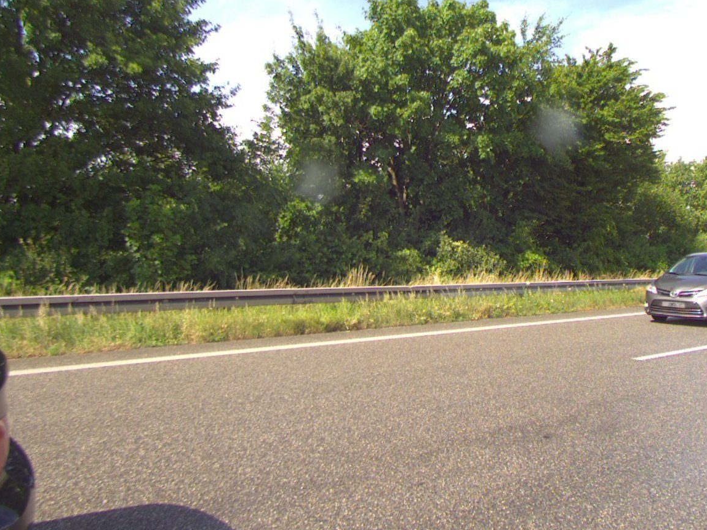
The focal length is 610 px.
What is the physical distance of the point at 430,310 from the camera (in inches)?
526

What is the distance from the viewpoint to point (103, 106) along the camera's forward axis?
42.0 feet

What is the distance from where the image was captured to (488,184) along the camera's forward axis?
20.9 metres

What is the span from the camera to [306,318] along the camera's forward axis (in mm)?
11436

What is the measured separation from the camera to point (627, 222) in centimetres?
2457

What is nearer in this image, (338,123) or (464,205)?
(338,123)

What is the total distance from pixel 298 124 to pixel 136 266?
666 cm

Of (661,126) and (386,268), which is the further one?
(661,126)

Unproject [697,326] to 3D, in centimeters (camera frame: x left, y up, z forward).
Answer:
(-714, -122, 1245)

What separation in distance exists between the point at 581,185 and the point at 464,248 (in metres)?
6.34

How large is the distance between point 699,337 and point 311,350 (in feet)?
22.7

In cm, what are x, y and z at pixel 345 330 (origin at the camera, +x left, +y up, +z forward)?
(14, -120, 1168)

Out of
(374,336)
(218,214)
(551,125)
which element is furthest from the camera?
(551,125)

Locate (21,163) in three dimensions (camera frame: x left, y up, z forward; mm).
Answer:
(6724, 1981, 12626)

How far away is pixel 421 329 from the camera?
38.7 feet

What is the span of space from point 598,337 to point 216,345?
21.4 feet

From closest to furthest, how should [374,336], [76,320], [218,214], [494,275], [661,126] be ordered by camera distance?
[76,320]
[374,336]
[218,214]
[494,275]
[661,126]

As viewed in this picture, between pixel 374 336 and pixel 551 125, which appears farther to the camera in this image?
pixel 551 125

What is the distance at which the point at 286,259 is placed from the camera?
51.7 feet

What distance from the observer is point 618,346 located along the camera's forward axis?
9500mm

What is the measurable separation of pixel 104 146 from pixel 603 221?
17725 mm

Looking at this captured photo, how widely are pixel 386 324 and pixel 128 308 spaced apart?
4924 mm

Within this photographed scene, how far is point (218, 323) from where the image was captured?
10.6 metres
